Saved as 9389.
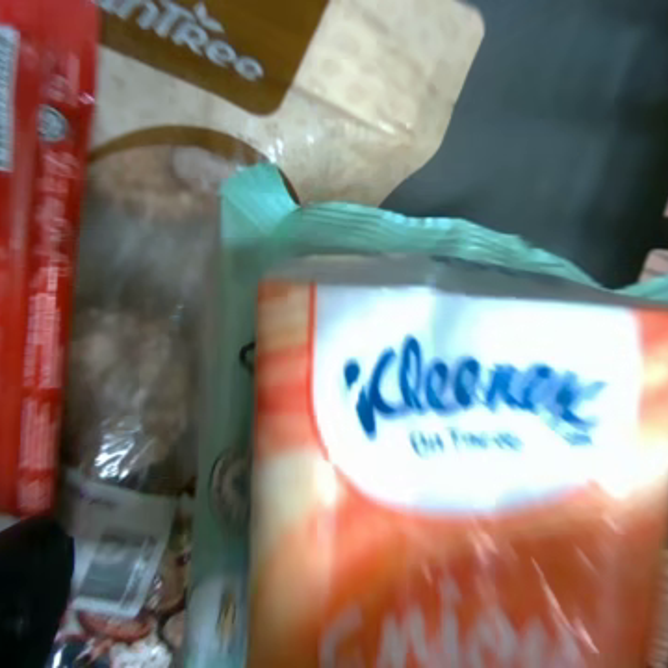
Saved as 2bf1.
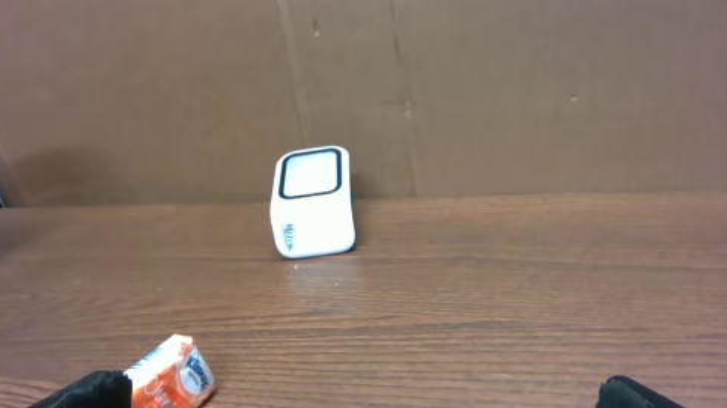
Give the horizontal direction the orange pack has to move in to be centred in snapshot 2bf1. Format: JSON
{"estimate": "right"}

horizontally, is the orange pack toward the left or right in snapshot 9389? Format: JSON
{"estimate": "right"}

